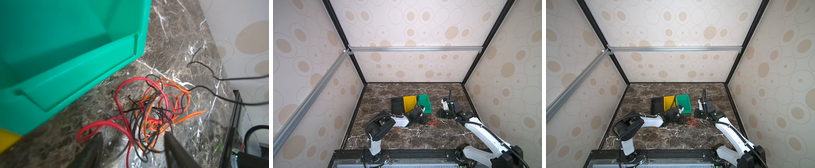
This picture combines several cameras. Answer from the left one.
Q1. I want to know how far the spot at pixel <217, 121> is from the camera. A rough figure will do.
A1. roughly 26cm

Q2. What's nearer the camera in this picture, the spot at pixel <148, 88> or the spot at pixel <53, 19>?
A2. the spot at pixel <53, 19>

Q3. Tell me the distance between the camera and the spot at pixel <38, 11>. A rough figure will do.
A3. roughly 9cm

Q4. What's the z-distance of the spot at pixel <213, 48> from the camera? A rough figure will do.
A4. roughly 35cm

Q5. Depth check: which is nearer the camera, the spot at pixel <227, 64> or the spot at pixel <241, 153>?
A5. the spot at pixel <241, 153>

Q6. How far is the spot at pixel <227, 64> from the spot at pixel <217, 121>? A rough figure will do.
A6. roughly 30cm

